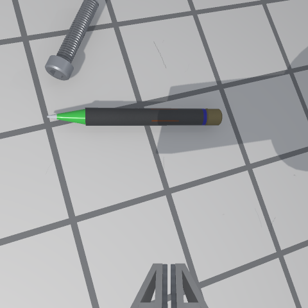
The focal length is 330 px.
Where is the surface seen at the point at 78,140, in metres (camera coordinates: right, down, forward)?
(-0.046, -0.008, 0.203)

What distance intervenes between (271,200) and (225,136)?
0.052 metres

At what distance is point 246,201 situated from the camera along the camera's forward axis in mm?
215

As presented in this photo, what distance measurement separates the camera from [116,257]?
0.192 m

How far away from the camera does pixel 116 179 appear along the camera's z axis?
0.202 metres

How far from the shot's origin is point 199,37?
0.773 feet

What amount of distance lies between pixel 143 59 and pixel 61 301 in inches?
6.15

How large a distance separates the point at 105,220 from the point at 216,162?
8.0 cm

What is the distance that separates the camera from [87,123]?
19.9 cm

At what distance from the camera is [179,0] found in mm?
239

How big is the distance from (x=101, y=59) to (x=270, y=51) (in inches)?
4.93

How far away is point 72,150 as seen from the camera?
201 millimetres

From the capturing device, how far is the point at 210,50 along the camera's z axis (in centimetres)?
23.5

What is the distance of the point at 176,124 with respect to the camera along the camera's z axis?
0.211 meters

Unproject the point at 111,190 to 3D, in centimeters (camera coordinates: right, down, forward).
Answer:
(-2.6, 2.2, 20.0)

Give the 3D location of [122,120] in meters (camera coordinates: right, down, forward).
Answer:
(-0.019, -0.020, 0.201)

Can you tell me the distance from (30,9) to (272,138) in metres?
0.183
